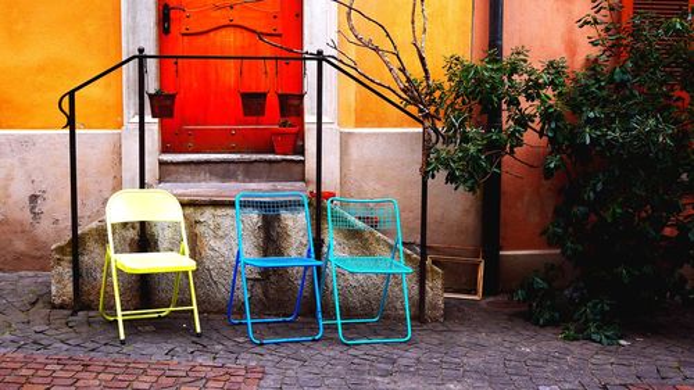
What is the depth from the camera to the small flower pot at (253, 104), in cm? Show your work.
Edges: (241, 104), (266, 104)
Real span across the view ≈ 19.8 cm
Span in the image = 266 - 241 = 25 px
Focal length ≈ 830 px
Depth = focal length * real span / span in the image = 830 * 19.8 / 25 = 657.4 cm
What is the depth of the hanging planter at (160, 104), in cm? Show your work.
Edges: (147, 95), (176, 95)
Real span across the view ≈ 22.9 cm
Span in the image = 176 - 147 = 29 px
Depth = focal length * real span / span in the image = 830 * 22.9 / 29 = 655.4 cm
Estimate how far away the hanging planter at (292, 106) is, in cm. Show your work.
Edges: (278, 98), (303, 98)
Real span across the view ≈ 20.4 cm
Span in the image = 303 - 278 = 25 px
Depth = focal length * real span / span in the image = 830 * 20.4 / 25 = 677.3 cm
